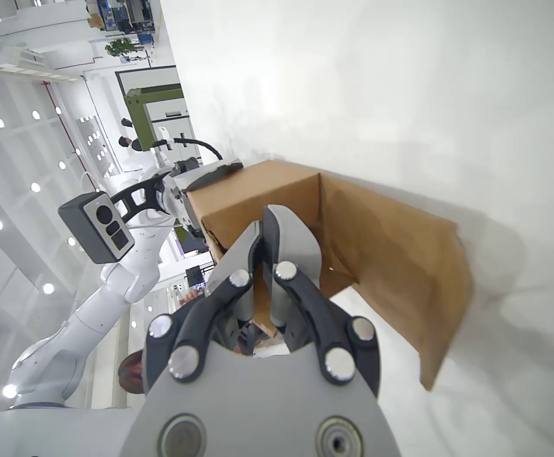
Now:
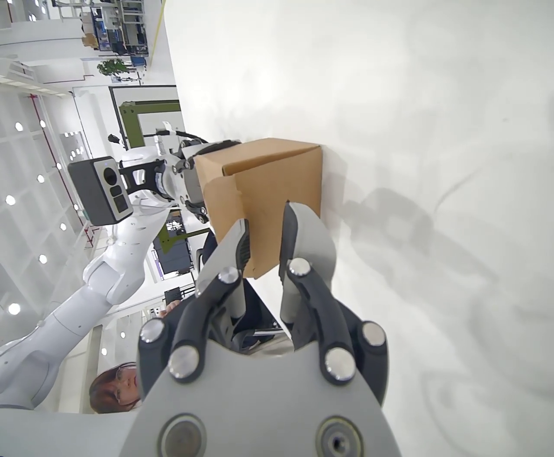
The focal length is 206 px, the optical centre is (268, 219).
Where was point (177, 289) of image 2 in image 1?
[197, 267]
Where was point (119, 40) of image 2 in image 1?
[124, 18]
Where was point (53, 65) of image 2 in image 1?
[62, 49]
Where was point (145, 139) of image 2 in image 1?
[154, 126]
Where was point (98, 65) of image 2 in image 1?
[106, 47]
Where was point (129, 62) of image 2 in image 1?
[136, 40]
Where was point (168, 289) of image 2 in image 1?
[189, 267]
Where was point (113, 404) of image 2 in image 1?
[140, 386]
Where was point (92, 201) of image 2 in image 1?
[88, 240]
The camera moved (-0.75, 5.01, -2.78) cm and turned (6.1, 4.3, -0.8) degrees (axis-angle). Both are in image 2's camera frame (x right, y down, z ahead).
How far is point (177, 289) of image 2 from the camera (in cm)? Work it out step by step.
Same point in image 1: (197, 267)
Lens distortion: small
With the camera's turn undone = (197, 267) rotated by (-6.1, -4.3, 0.8) degrees = (176, 291)
Parallax in y = 291 - 289 = 2 px, too small to triangulate
Estimated depth ~ 603.2 cm
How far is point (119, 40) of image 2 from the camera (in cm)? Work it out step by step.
Same point in image 1: (124, 18)
Lens distortion: too large to triangulate
Estimated depth ~ 410.6 cm
